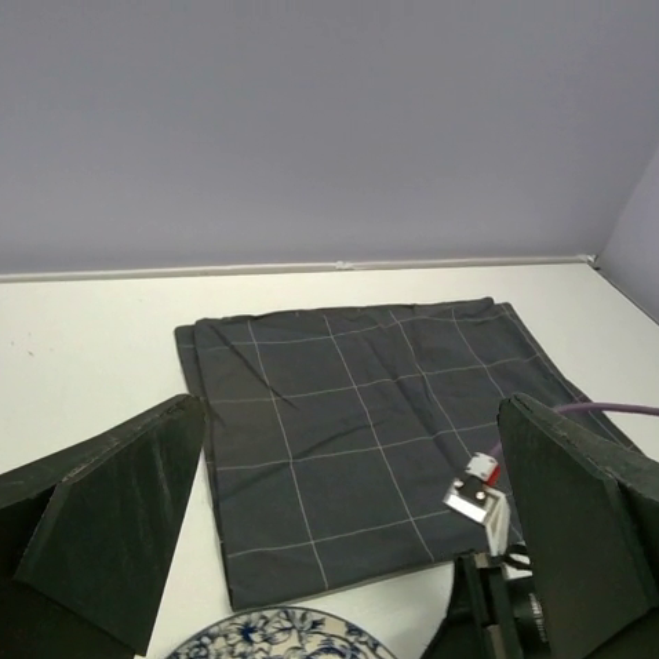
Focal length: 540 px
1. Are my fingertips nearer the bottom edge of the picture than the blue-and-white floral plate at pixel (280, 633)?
no
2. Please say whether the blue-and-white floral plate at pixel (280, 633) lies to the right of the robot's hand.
no
